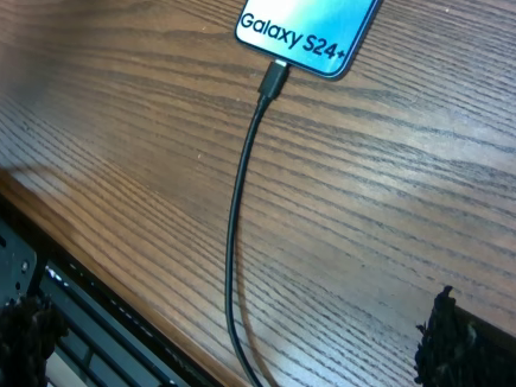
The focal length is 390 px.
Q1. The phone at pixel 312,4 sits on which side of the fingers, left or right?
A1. right

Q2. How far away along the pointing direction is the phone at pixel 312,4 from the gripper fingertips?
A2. 166 mm

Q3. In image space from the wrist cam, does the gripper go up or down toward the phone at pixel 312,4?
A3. up

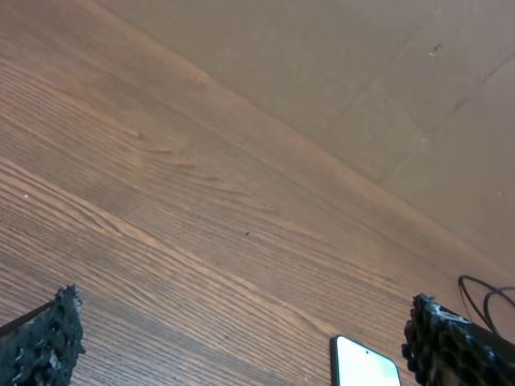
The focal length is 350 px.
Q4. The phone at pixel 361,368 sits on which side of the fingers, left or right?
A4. right

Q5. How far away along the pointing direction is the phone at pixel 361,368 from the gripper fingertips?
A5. 140 mm

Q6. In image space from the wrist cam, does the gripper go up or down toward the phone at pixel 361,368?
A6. down

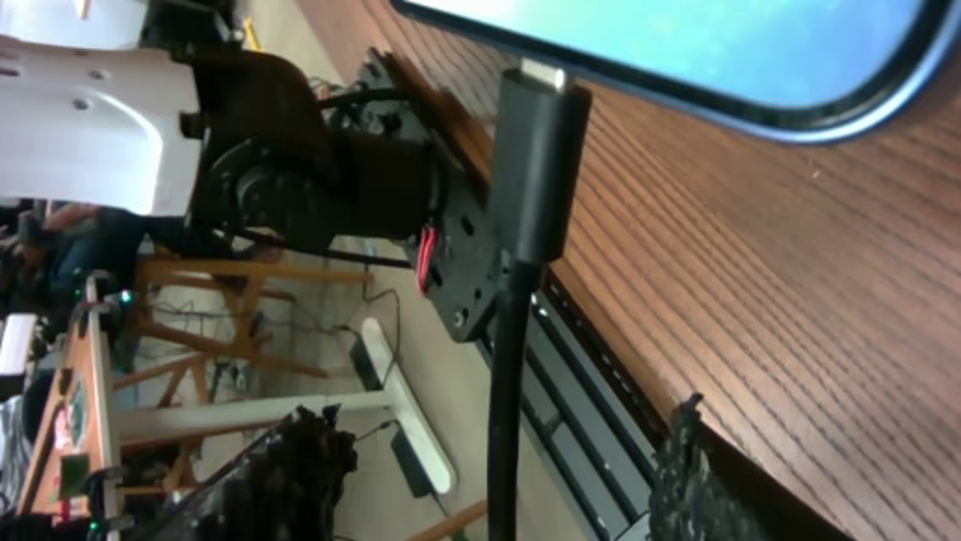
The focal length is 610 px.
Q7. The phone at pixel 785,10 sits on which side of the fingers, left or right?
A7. right

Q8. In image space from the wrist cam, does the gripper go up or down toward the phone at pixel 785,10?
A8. up

